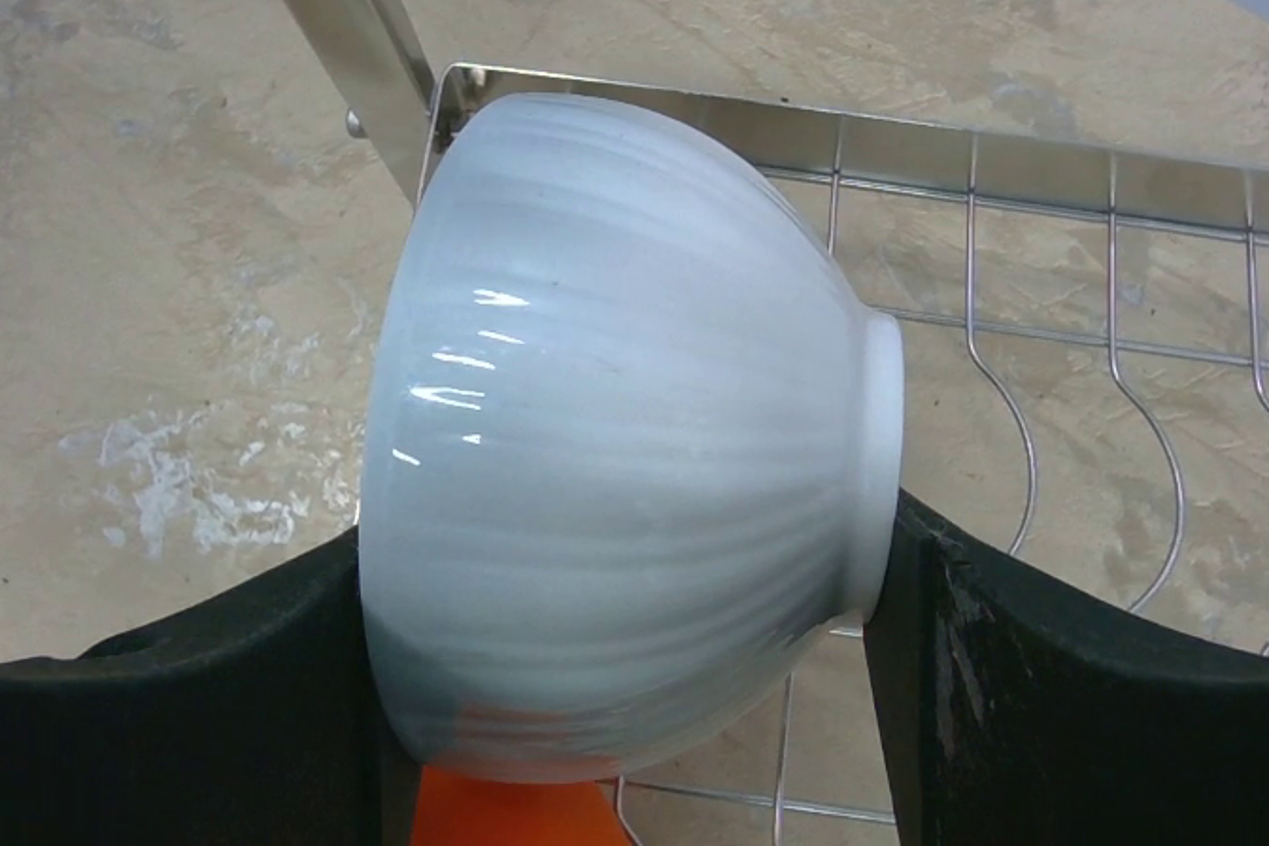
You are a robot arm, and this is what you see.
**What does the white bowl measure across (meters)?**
approximately 0.07 m

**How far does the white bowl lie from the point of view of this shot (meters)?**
approximately 0.09 m

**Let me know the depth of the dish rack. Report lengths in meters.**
approximately 0.22 m

